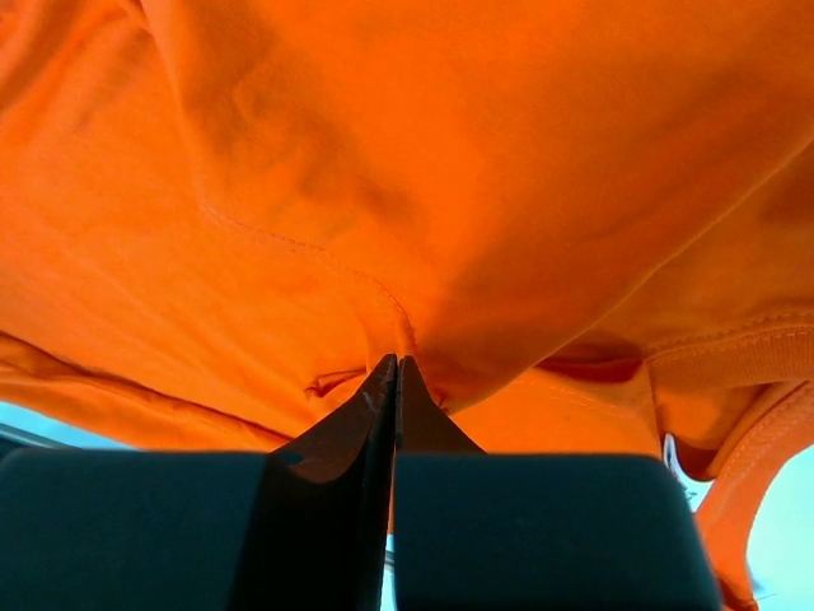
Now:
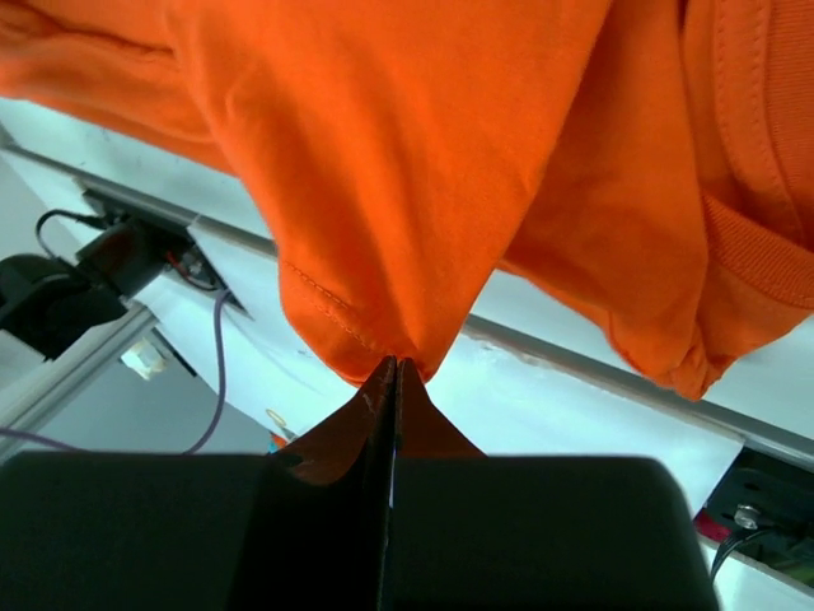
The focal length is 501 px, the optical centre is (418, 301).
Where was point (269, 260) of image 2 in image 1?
hidden
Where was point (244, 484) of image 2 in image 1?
on the gripper
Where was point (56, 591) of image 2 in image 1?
on the gripper
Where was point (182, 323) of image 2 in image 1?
hidden
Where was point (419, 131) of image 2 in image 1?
hidden
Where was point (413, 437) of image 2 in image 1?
on the gripper
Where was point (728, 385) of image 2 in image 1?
out of view
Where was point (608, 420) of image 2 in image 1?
out of view
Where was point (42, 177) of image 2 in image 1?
out of view
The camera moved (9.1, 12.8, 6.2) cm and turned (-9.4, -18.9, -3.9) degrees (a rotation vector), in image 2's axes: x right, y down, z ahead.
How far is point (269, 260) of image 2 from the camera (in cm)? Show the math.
In image 1: hidden, so can't triangulate
Depth ≈ 36.8 cm
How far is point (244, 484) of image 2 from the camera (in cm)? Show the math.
In image 1: it moves with the camera, so can't triangulate
Depth ≈ 3.3 cm
